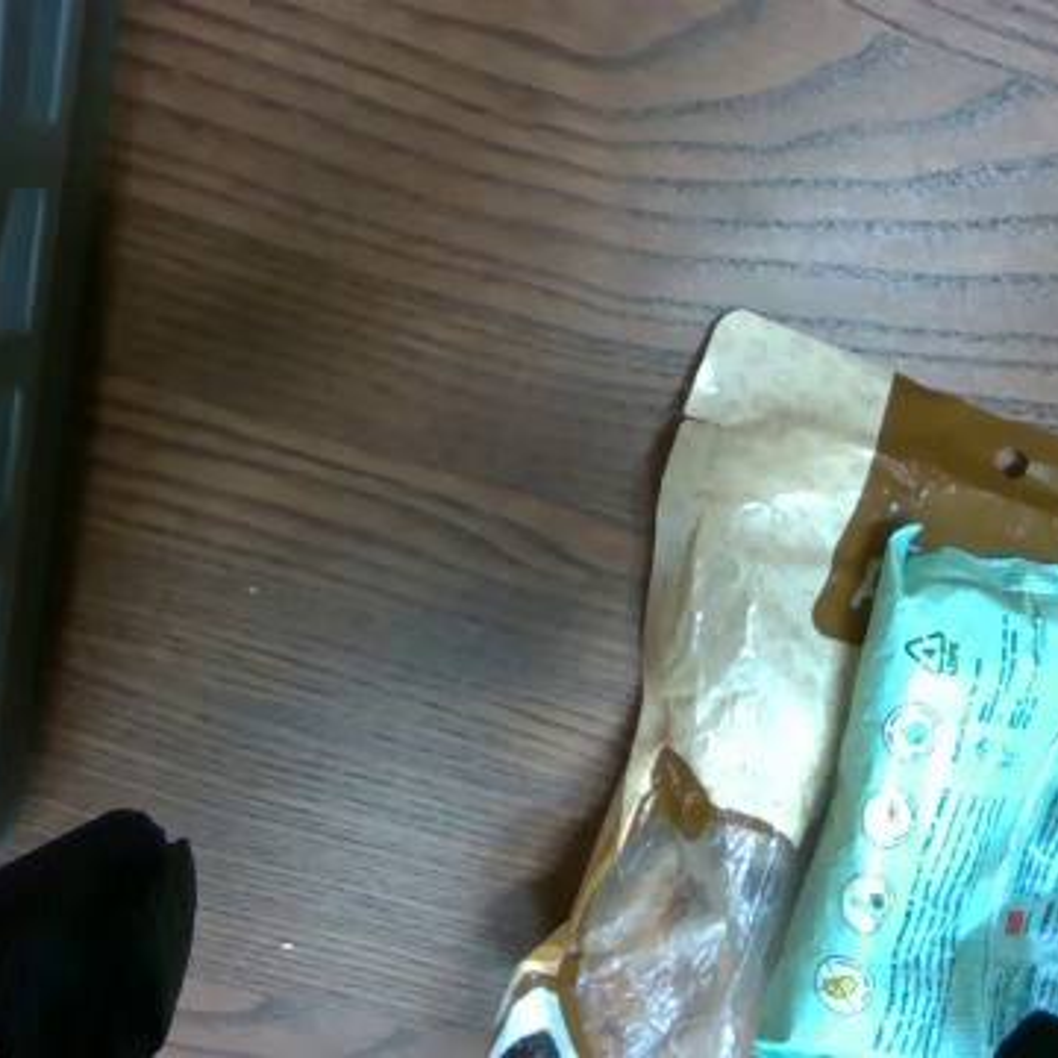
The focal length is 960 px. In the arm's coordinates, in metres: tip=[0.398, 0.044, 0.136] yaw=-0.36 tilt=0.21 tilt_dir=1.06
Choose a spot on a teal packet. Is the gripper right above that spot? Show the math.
Teal packet: at (1015, 686)
Where the gripper would land: (609, 525)
Offset right in the image ≈ 0.085 m
Offset up in the image ≈ -0.025 m
Image right, in the arm's axes = (cos(yaw), sin(yaw)) = (cos(-0.36), sin(-0.36)) = (0.936, -0.352)
Image up, in the arm's axes = (-sin(yaw), cos(yaw)) = (0.352, 0.936)
Move = offset right × image right + offset up × image up = 0.085 × (0.936, -0.352) + (-0.025) × (0.352, 0.936) = (0.071, -0.053) m
Goal = tip + move = (0.398, 0.044) + (0.071, -0.053) = (0.469, -0.009) m
Length of the move = √(0.071² + (-0.053)²) = 0.089 m
Lined up (within 0.02 m)? 0.089 ≥ 0.02, so no
